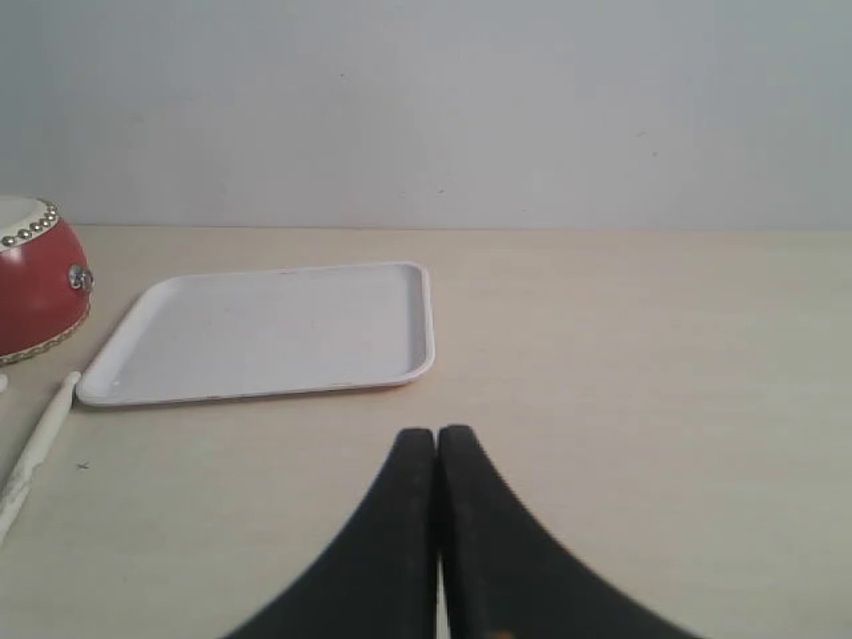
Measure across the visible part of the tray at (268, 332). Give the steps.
Actual span ≈ 26.6 cm
Opposite edges: (105, 344), (431, 321)
Span in the image = √((431 - 105)² + (344 - 321)²) = 327 px
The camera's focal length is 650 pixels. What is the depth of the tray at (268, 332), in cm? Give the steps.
Depth = focal length × actual span / span in the image = 650 × 26.6 / 327 = 52.9 cm
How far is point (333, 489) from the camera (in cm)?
39.3
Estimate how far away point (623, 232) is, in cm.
69.1
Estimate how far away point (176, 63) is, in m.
0.68
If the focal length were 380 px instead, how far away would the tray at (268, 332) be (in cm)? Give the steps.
Depth = focal length × actual span / span in the image = 380 × 26.6 / 327 = 30.9 cm
